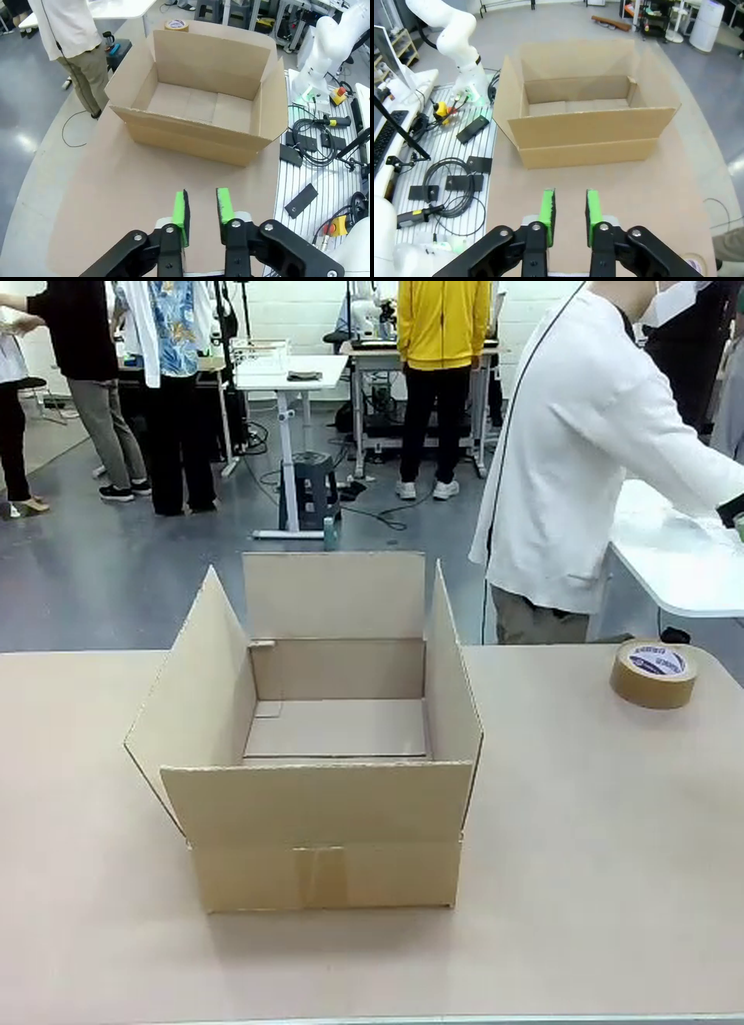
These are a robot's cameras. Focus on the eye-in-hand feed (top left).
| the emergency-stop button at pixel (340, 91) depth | 825 millimeters |
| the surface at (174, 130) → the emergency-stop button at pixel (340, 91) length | 915 millimeters |
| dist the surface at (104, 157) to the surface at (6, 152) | 1855 millimeters |
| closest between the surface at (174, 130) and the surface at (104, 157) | the surface at (174, 130) |
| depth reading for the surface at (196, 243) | 491 millimeters |
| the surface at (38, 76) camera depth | 2070 millimeters |
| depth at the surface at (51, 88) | 1956 millimeters |
